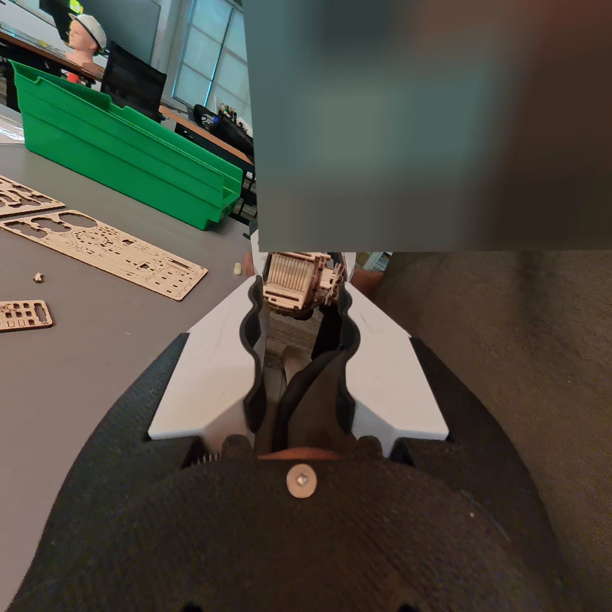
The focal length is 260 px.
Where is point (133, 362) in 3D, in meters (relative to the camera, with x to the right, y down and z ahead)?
(-0.126, 0.042, 0.188)

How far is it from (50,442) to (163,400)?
0.389 feet

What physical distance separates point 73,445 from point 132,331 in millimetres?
93

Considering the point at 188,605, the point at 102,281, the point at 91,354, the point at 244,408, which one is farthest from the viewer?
the point at 102,281

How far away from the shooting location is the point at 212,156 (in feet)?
1.837

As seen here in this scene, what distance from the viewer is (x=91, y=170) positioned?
15.56 inches

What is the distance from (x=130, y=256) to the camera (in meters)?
0.287

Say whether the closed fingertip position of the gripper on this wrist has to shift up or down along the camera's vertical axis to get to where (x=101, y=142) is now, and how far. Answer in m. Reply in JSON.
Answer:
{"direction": "up", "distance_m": 0.223}

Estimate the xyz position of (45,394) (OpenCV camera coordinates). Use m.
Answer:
(-0.148, 0.050, 0.147)

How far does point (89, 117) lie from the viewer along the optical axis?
35.7 centimetres

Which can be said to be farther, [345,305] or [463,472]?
[345,305]

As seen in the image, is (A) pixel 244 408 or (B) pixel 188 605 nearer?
(B) pixel 188 605

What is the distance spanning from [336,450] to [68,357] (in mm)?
188

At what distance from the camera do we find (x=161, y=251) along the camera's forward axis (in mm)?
326

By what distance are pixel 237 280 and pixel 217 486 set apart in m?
0.335

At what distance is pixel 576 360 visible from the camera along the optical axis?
121mm

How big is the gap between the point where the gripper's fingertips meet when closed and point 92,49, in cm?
357.7

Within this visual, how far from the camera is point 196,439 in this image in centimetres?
6.1

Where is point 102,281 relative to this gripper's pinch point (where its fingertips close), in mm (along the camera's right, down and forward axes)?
(-189, -9, 87)

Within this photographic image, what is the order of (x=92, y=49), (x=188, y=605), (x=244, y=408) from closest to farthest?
(x=188, y=605), (x=244, y=408), (x=92, y=49)

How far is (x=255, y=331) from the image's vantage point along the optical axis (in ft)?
0.339

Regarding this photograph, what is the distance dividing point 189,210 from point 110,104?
310 mm

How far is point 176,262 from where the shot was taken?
1.063 feet

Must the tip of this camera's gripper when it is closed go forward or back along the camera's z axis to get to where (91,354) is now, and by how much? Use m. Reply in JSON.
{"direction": "forward", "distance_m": 0.025}

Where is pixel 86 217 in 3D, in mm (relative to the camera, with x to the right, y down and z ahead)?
(-264, -106, 309)

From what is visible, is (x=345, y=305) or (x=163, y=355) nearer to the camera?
(x=163, y=355)
